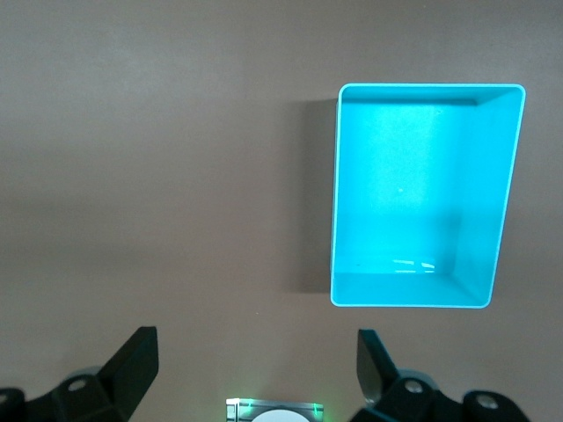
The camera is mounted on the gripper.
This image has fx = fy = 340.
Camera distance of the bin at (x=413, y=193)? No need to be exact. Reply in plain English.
Relative to the camera, the bin at (x=413, y=193) sits at a depth of 0.57 m.
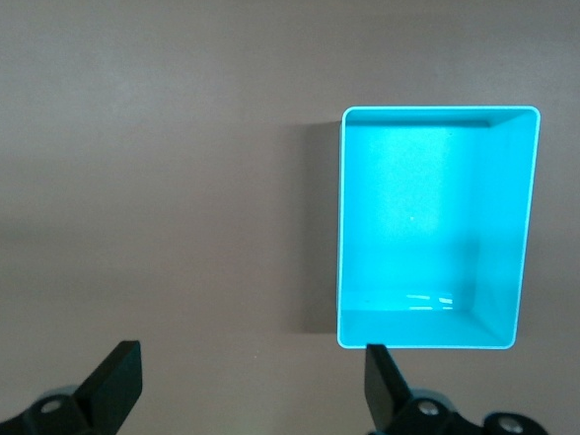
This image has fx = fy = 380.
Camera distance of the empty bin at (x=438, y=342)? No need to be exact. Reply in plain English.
Relative to the camera, the empty bin at (x=438, y=342) sits at a depth of 0.52 m.
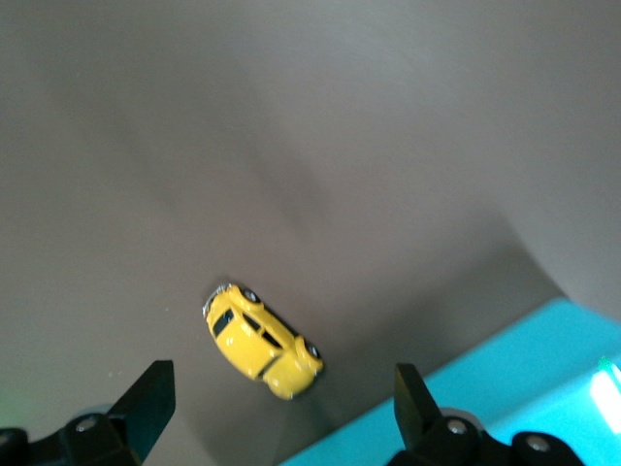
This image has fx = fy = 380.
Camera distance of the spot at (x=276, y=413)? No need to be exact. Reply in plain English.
Relative to the camera, the spot at (x=276, y=413) sits at a depth of 0.33 m.
